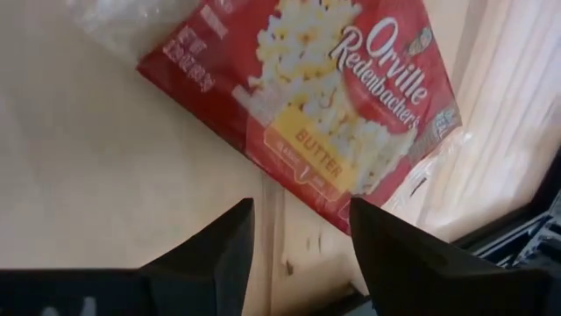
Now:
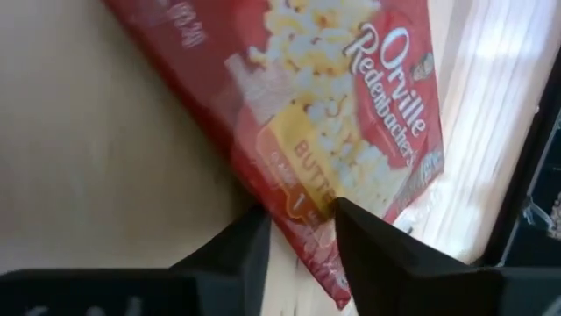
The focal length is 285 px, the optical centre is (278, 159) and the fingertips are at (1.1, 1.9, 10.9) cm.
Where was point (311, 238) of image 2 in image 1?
[319, 195]
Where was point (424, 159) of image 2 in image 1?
[435, 118]
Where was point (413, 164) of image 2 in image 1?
[417, 127]
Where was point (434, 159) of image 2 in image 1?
[447, 116]
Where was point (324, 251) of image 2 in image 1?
[333, 204]
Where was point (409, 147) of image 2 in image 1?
[410, 113]
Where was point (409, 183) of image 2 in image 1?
[418, 141]
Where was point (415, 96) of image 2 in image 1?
[414, 69]
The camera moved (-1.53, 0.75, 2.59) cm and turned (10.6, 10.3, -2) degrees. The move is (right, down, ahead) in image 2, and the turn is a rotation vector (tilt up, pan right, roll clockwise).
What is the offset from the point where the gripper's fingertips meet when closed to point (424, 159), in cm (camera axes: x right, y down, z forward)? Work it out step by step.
Match in image 1: (435, 118)
Lens distortion: small
Corrected for the turn = (435, 118) rotated by (-10.6, -10.3, 2) degrees = (373, 176)
Shift in x = 373 - 424 = -51 px
Pixels from centre = 373 - 278 = 95 px
Depth = (focal length * move right - pixels from centre * move ahead) / shift = (285 * (-1.53) - 95 * 2.59) / (-51) = (-436.05 - 246.05) / (-51) = -682.1 / (-51) = 13.4 cm
Right of the camera = (x - centre x) * depth / focal length = (424 - 278) * 13.4 / 285 = 6.9 cm
Down from the camera = (y - centre y) * depth / focal length = (159 - 159) * 13.4 / 285 = 0.0 cm
From the fingertips = (right, down, depth) - fingertips = (6.9, 0.0, 13.4) - (1.1, 1.9, 10.9) = (5.8, -1.9, 2.5) cm
Between the fingers? no
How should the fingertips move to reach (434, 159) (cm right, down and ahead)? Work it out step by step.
Match in image 1: (447, 116)
Lens distortion: small
Corrected for the turn = (447, 116) rotated by (-10.6, -10.3, 2) degrees = (383, 175)
Shift in x = 383 - 434 = -51 px
Pixels from centre = 383 - 278 = 105 px
Depth = (focal length * move right - pixels from centre * move ahead) / shift = (285 * (-1.53) - 105 * 2.59) / (-51) = (-436.05 - 271.95) / (-51) = -708 / (-51) = 13.9 cm
Right of the camera = (x - centre x) * depth / focal length = (434 - 278) * 13.9 / 285 = 7.6 cm
Down from the camera = (y - centre y) * depth / focal length = (159 - 159) * 13.9 / 285 = 0.0 cm
From the fingertips = (right, down, depth) - fingertips = (7.6, 0.0, 13.9) - (1.1, 1.9, 10.9) = (6.5, -1.9, 3.0) cm
Between the fingers? no
